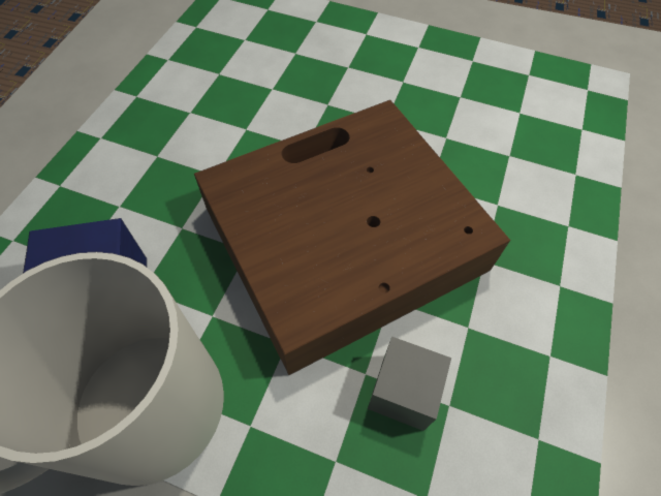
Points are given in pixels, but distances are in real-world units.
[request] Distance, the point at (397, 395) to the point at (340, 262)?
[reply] 8 cm
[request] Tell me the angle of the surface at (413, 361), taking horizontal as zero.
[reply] 0°
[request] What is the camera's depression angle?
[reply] 59°
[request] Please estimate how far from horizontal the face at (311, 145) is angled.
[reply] 90°
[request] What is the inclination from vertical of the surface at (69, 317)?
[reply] 0°
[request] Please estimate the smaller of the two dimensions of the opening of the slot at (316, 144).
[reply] 2 cm
